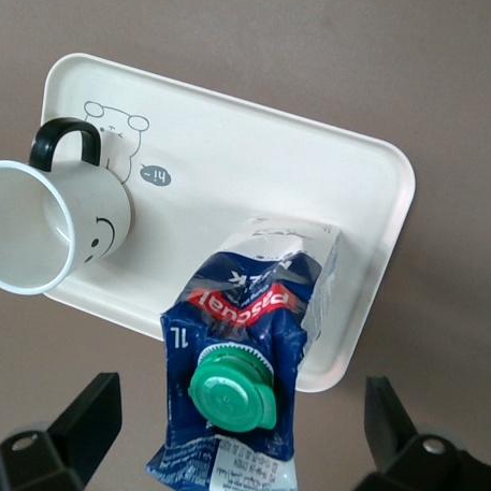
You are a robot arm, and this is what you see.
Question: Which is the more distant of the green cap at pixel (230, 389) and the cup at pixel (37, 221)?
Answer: The cup

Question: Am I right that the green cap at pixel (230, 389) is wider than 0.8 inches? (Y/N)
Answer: Y

